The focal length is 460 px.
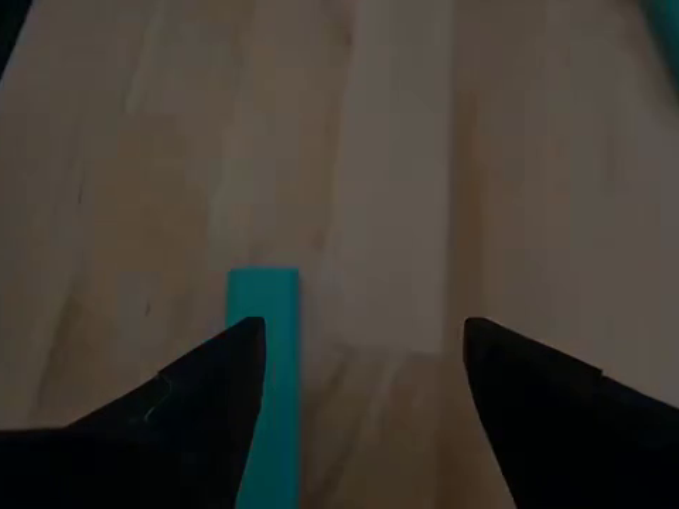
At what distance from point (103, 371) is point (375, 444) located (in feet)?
0.32

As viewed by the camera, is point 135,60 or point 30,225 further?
point 135,60

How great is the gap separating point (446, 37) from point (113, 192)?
0.16 meters

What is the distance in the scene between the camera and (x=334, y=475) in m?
0.15

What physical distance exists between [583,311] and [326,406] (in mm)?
100

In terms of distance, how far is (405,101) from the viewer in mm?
199

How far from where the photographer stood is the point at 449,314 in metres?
0.17

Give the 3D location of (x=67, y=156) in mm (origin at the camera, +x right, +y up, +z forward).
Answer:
(-111, 40, 183)

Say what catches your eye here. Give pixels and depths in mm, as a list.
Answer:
- block [280, 382]: 145 mm

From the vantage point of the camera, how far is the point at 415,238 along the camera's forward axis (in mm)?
178

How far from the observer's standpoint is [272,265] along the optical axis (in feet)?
0.56

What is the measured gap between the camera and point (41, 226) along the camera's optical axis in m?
0.17

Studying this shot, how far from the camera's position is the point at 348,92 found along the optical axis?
0.20 m

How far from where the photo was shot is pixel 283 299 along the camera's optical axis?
0.15m

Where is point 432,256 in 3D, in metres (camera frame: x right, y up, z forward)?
(0.035, -0.001, 0.176)

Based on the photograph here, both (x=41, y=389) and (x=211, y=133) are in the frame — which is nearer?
(x=41, y=389)

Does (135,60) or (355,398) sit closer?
(355,398)

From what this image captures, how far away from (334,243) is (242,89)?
0.08 m
